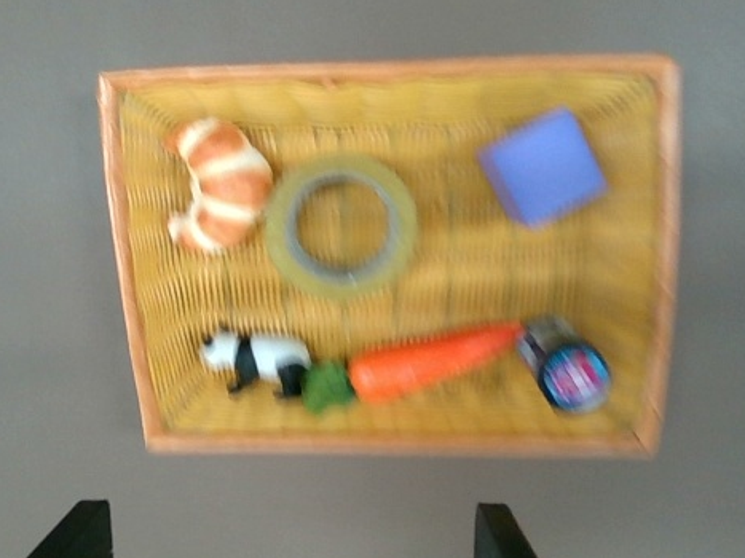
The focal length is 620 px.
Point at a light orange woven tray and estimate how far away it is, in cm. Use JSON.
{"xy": [599, 268], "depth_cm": 48.3}
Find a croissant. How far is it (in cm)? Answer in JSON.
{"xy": [233, 179], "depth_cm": 45.1}
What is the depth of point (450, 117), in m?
0.469
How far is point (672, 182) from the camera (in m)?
0.423
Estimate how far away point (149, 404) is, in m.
0.489
